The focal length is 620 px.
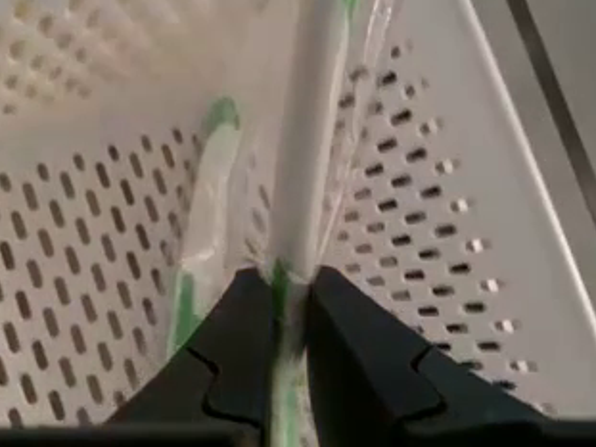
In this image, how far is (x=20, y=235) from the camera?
165mm

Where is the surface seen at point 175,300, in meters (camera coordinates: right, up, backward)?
(-0.036, -0.022, -0.177)

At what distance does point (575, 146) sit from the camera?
165.0 cm

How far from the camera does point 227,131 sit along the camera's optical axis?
0.20m

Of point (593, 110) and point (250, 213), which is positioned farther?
point (593, 110)

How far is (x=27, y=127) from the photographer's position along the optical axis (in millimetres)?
163

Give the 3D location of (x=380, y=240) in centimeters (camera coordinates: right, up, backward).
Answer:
(2.4, -0.5, -19.1)

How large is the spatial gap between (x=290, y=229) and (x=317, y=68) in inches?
1.00

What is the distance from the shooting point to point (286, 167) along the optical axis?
9.9cm

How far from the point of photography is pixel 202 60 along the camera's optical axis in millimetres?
175

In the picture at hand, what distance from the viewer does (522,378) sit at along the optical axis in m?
0.17

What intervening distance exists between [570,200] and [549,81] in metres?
0.31

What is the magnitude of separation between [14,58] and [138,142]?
0.192ft

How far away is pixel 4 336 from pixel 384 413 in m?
0.13

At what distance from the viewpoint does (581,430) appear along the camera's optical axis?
0.04 m

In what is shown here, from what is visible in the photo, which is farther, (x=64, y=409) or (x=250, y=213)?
(x=250, y=213)

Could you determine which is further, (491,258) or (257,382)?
(491,258)
